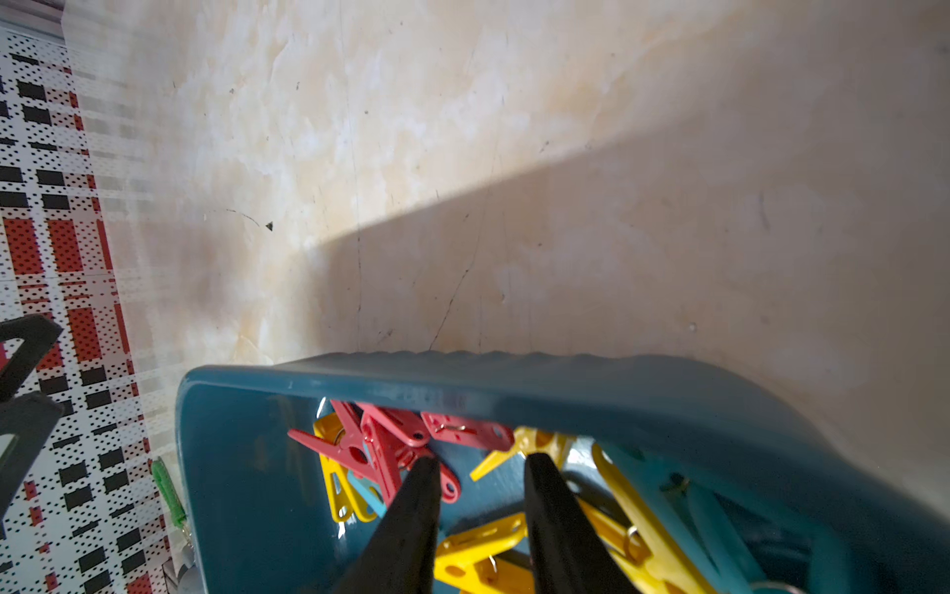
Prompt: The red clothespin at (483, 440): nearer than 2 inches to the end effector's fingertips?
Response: Yes.

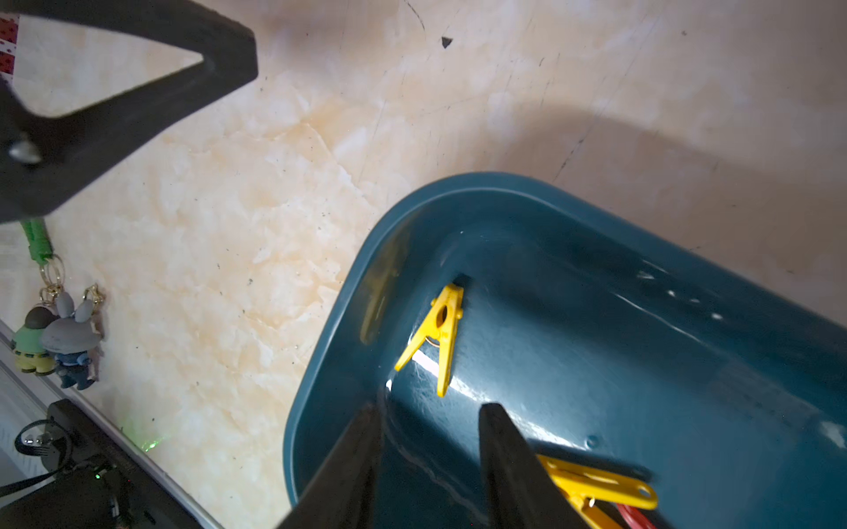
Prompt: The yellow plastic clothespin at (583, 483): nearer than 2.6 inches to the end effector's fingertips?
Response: No.

